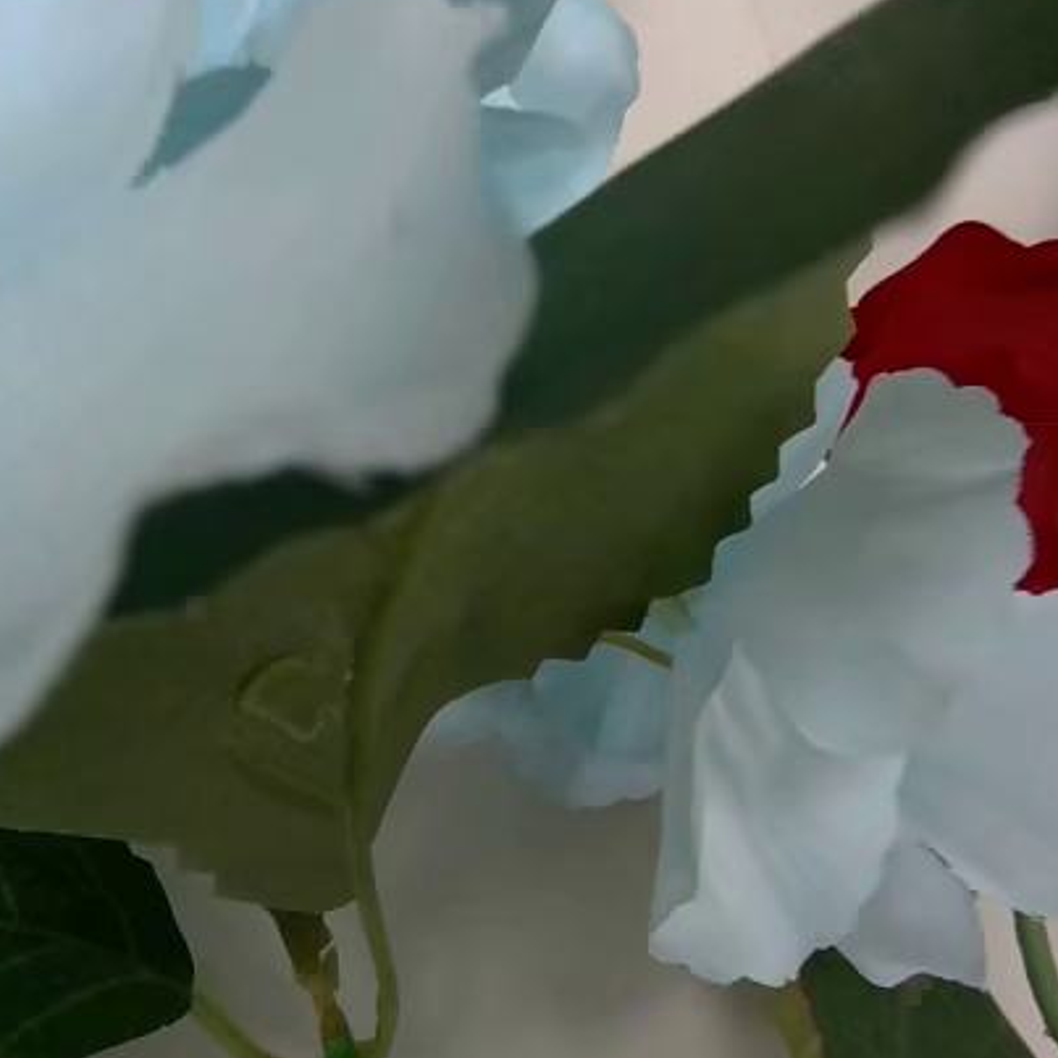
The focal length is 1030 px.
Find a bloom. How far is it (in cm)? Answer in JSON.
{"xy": [912, 662], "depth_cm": 8.7}
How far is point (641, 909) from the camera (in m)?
0.16
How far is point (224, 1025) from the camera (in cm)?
12.9
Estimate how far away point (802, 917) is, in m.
0.10
